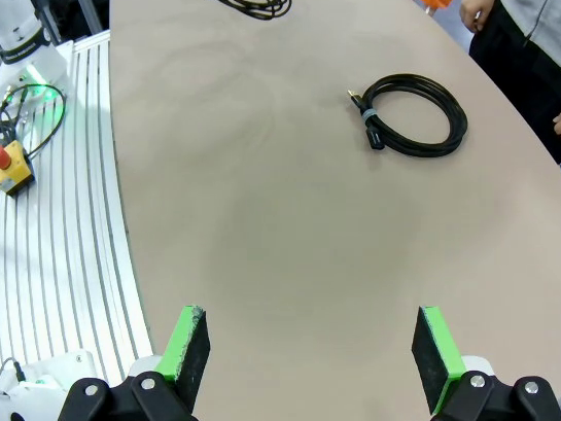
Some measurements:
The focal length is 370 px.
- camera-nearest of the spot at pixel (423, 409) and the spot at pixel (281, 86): The spot at pixel (423, 409).
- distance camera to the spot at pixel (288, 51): 0.561 m.
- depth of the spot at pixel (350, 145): 0.468 m.
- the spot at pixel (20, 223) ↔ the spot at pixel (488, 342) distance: 0.785 m.
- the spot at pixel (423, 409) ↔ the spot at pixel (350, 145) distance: 0.325 m.
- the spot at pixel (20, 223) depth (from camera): 0.598 m.
